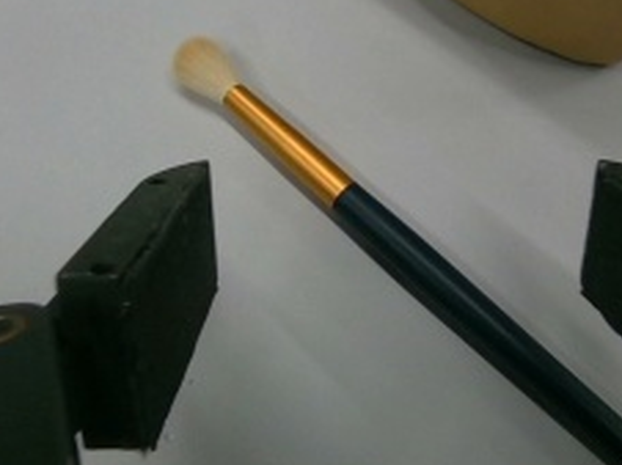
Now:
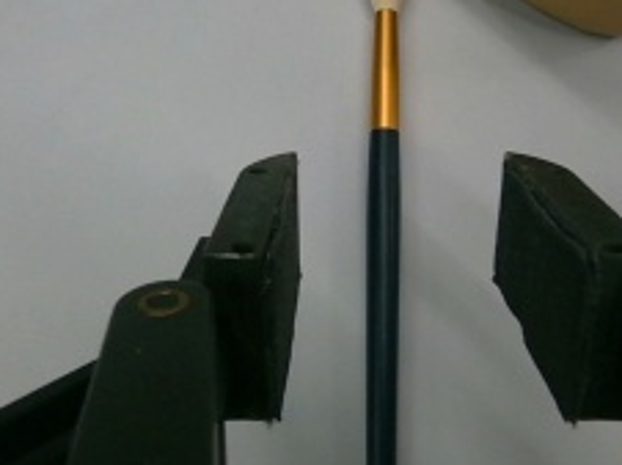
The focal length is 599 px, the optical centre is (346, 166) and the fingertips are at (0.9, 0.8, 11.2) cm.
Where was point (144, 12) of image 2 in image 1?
[65, 59]
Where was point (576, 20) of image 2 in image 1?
[562, 47]
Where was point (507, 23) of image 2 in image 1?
[485, 55]
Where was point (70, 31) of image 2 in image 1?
out of view
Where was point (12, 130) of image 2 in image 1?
out of view
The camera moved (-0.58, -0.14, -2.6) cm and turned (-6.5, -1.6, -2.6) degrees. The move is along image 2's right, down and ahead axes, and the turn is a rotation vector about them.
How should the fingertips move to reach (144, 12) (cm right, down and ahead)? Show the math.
Match in image 1: (65, 59)
Lens distortion: small
With the camera's turn undone = (65, 59) rotated by (6.5, 1.6, 2.6) degrees = (84, -24)
Parallax in x = 84 − 144 = -60 px
Pixels from centre = 84 − 346 = -262 px
Depth = (focal length × move right − pixels from centre × move ahead) / parallax = (599 × (-0.58) − (-262) × (-2.6)) / (-60) = (-347.42 − 681.2) / (-60) = -1028.62 / (-60) = 17.1 cm
Right of the camera = (x − centre x) × depth / focal length = (144 − 346) × 17.1 / 599 = -5.8 cm
Down from the camera = (y − centre y) × depth / focal length = (12 − 166) × 17.1 / 599 = -4.4 cm
From the fingertips = (right, down, depth) − fingertips = (-5.8, -4.4, 17.1) − (0.9, 0.8, 11.2) = (-6.7, -5.2, 5.9) cm
Is that point where the fingertips would close? no
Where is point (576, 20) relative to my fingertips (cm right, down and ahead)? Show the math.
Match in image 1: (562, 47)
Lens distortion: small
With the camera's turn undone = (562, 47) rotated by (6.5, 1.6, 2.6) degrees = (595, -16)
Parallax in y = -16 − 20 = -36 px
Pixels from centre = -16 − 166 = -182 px
Depth = (focal length × move down − pixels from centre × move ahead) / parallax = (599 × (-0.14) − (-182) × (-2.6)) / (-36) = (-83.86 − 473.2) / (-36) = -557.06 / (-36) = 15.5 cm
Right of the camera = (x − centre x) × depth / focal length = (576 − 346) × 15.5 / 599 = 6.0 cm
Down from the camera = (y − centre y) × depth / focal length = (20 − 166) × 15.5 / 599 = -3.8 cm
From the fingertips = (right, down, depth) − fingertips = (6.0, -3.8, 15.5) − (0.9, 0.8, 11.2) = (5.1, -4.6, 4.3) cm
Is that point where the fingertips would close? no
